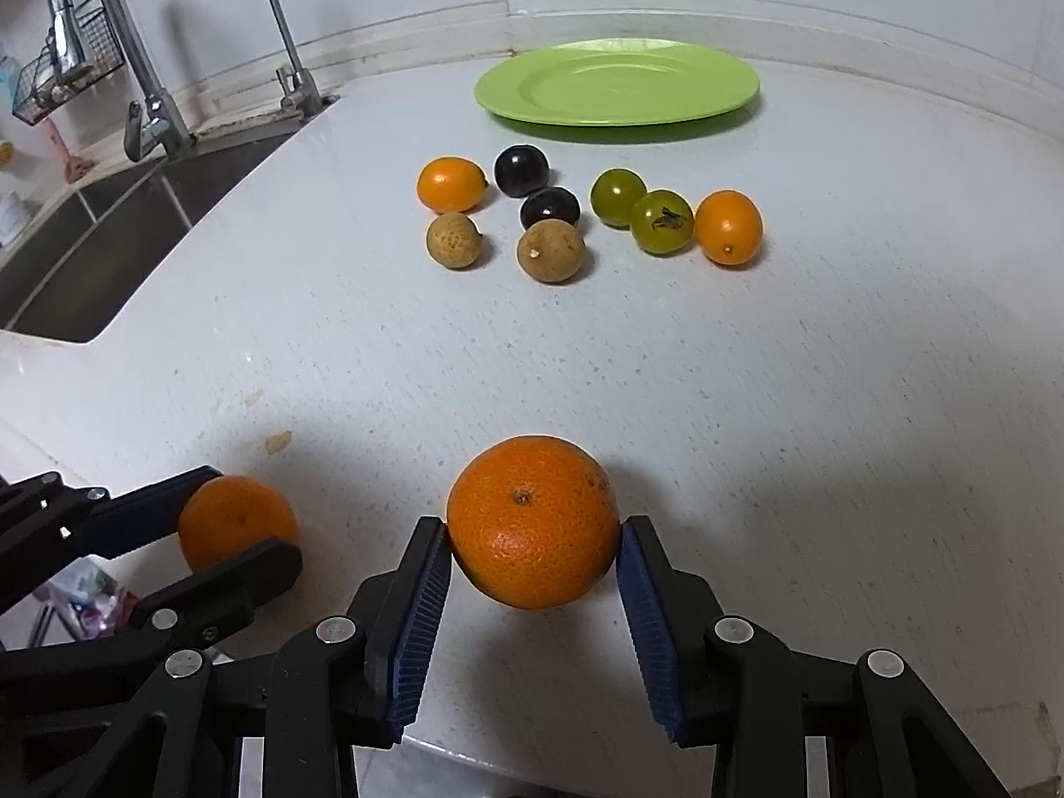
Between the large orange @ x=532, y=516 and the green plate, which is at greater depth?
the green plate
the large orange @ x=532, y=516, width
3.6 cm
